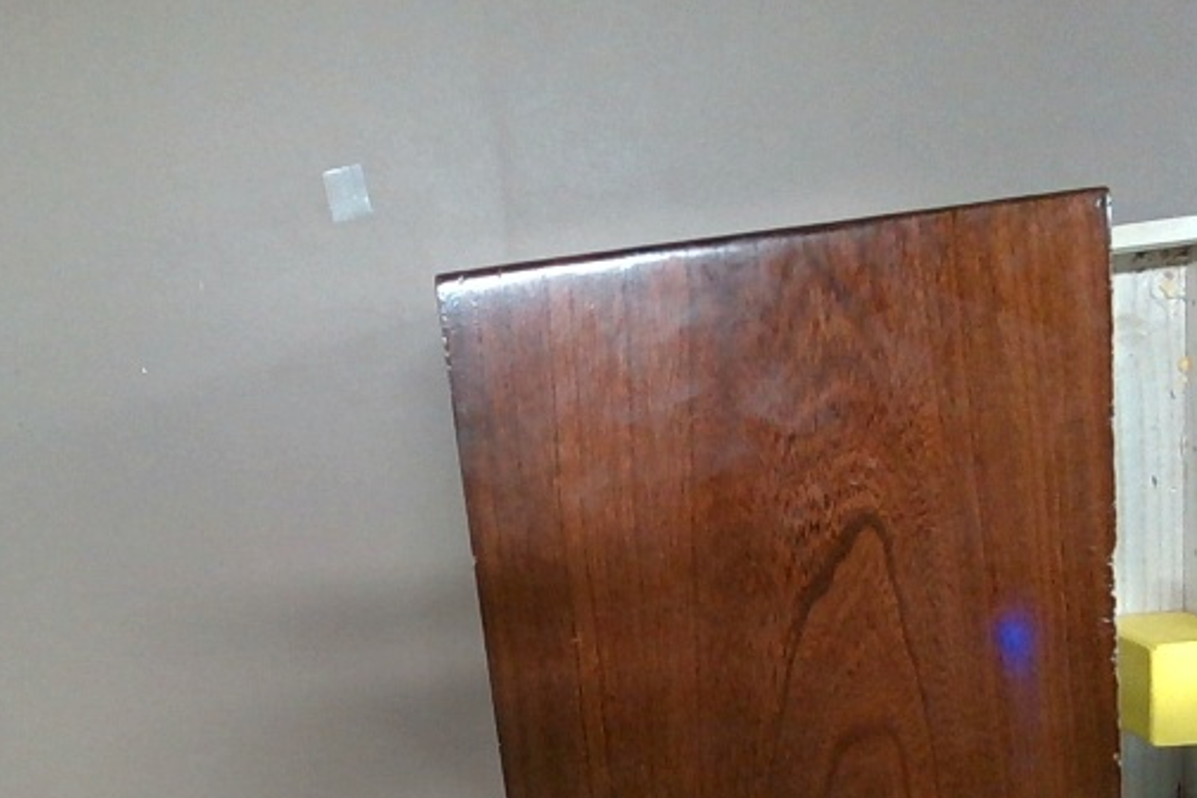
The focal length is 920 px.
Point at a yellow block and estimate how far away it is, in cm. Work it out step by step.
Position in the image: (1174, 651)
Endpoints: (1173, 613), (1173, 744)
Size in pixels = 744 - 613 = 131 px
Real size: about 6.4 cm
Depth = focal length * real size / size in pixels = 920 * 6.4 / 131 = 44.9 cm
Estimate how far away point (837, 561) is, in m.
0.367
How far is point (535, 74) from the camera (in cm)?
53.2
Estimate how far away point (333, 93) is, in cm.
53.6
